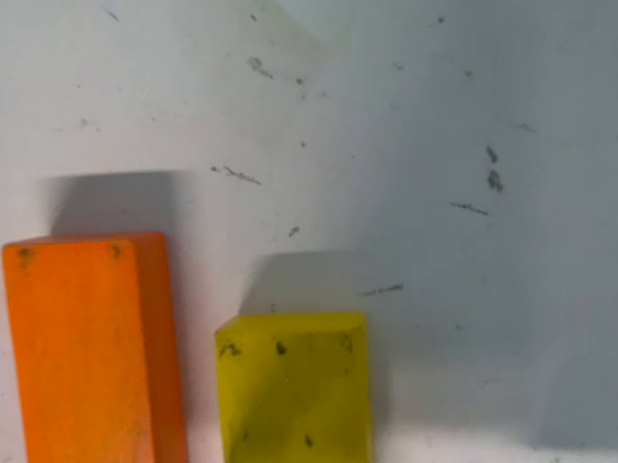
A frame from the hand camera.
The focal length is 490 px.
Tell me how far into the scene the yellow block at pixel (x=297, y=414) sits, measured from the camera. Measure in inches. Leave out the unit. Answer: 3.7
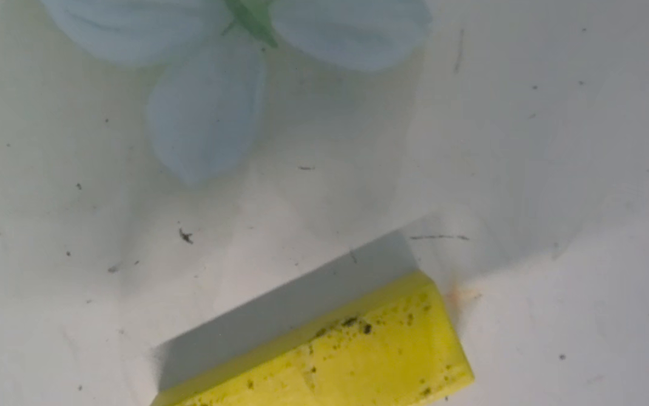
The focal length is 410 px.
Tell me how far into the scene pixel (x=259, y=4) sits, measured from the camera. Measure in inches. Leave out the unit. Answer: 4.8
